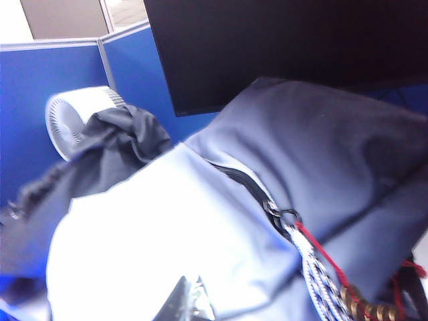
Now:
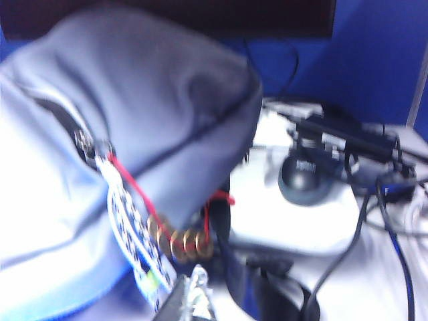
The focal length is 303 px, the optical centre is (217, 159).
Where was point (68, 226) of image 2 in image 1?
[263, 289]
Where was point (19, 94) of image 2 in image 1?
[212, 168]
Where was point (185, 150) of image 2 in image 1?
[369, 215]
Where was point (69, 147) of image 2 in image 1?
[262, 217]
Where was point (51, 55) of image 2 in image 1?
[231, 132]
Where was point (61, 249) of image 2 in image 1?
[261, 311]
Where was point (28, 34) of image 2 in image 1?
[193, 108]
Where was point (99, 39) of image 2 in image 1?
[269, 113]
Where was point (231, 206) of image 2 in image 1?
[422, 279]
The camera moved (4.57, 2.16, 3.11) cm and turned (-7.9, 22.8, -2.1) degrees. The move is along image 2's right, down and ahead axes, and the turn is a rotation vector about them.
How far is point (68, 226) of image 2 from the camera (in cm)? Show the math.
Same point in image 1: (263, 289)
Lens distortion: small
With the camera's turn undone = (263, 289) rotated by (7.9, -22.8, 2.1) degrees = (137, 243)
Parallax in x = 137 - 68 = 69 px
Pixels from centre = 137 - 217 = -80 px
Depth = (focal length * move right - pixels from centre * move ahead) / parallax = (303 * 4.57 - (-80) * 3.11) / 69 = (1384.71 - (-248.8)) / 69 = 1633.51 / 69 = 23.7 cm
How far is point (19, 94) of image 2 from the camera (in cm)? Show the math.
Same point in image 1: (212, 168)
Lens distortion: small
With the camera's turn undone = (212, 168) rotated by (7.9, -22.8, 2.1) degrees = (84, 122)
Parallax in x = 84 - 19 = 65 px
Pixels from centre = 84 - 217 = -133 px
Depth = (focal length * move right - pixels from centre * move ahead) / parallax = (303 * 4.57 - (-133) * 3.11) / 65 = (1384.71 - (-413.63)) / 65 = 1798.34 / 65 = 27.7 cm
